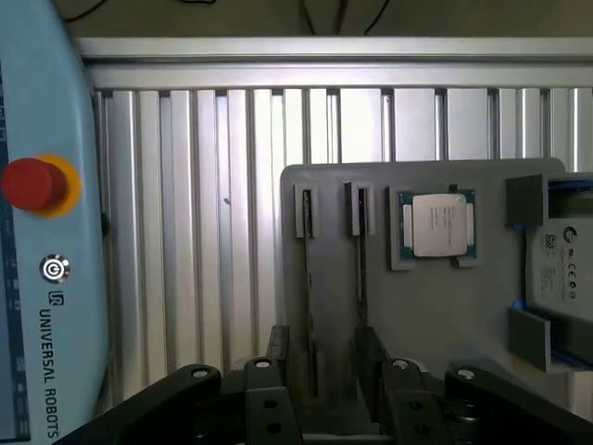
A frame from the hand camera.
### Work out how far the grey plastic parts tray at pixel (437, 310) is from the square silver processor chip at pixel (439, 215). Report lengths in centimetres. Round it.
7 centimetres

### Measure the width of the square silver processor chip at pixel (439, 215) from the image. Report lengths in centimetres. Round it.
4 centimetres

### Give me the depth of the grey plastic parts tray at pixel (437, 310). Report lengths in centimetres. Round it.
26 centimetres

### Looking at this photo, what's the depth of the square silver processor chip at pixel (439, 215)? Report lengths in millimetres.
246 millimetres

